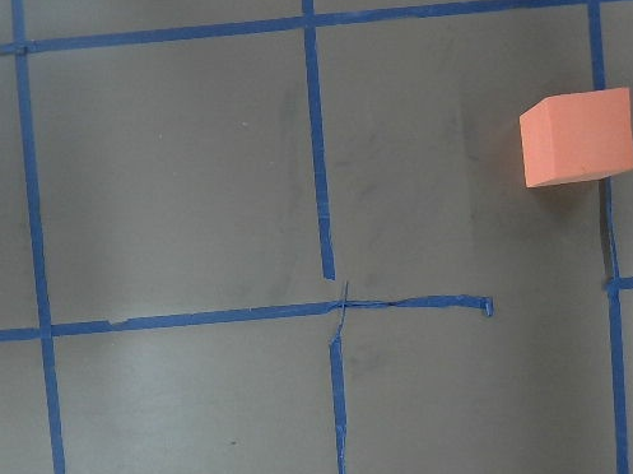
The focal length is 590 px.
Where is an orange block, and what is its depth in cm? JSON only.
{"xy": [577, 136], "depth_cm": 43.3}
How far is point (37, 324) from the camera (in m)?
0.504
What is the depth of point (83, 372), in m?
0.505
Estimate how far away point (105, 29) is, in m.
0.492
